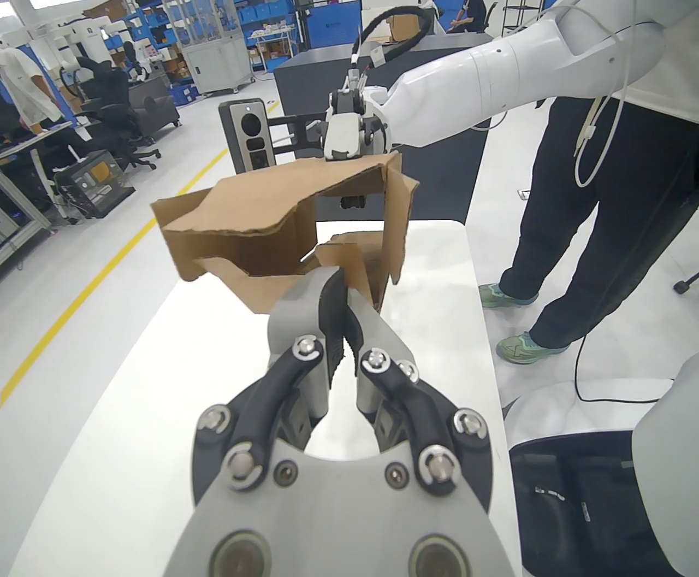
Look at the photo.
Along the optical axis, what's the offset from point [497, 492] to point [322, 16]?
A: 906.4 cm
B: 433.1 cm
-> B
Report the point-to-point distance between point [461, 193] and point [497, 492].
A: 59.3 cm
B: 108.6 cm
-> B
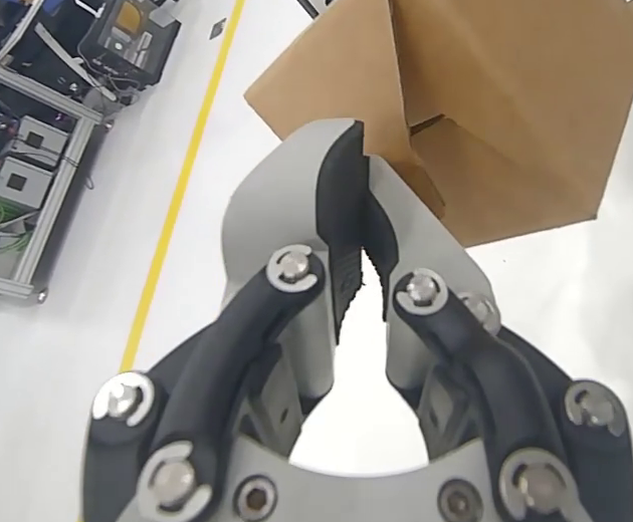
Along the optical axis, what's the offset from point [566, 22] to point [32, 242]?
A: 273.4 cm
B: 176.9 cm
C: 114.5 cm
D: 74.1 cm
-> A
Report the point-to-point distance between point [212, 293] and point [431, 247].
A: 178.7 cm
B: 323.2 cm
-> A
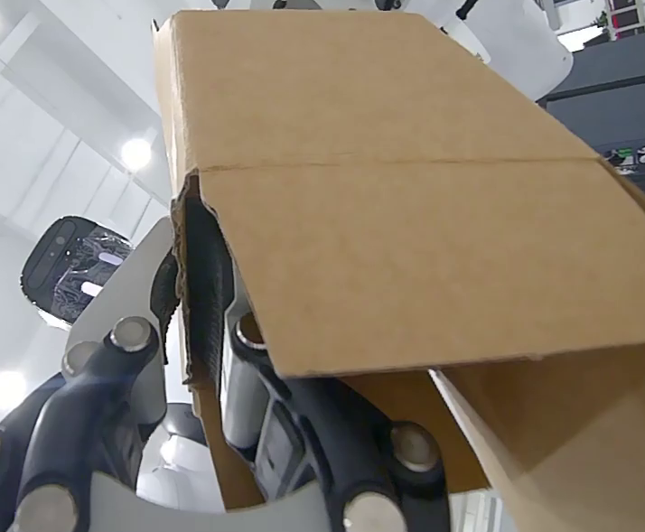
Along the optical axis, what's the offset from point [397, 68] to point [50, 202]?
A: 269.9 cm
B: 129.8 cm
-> A
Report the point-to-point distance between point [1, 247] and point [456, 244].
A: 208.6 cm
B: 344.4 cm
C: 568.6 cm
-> B
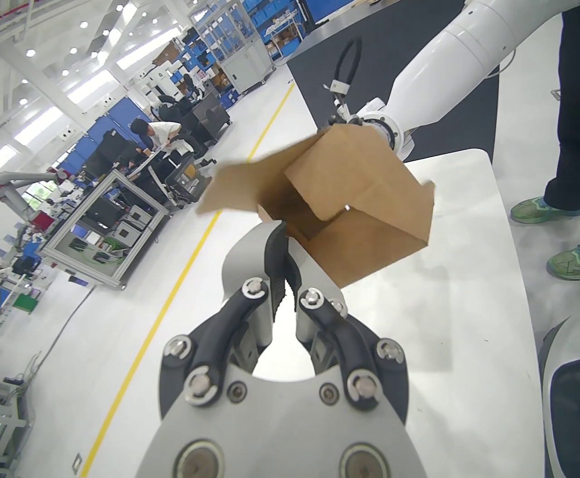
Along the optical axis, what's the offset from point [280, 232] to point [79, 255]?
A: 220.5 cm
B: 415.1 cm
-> A
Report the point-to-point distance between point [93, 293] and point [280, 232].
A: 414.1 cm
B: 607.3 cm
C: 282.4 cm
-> A
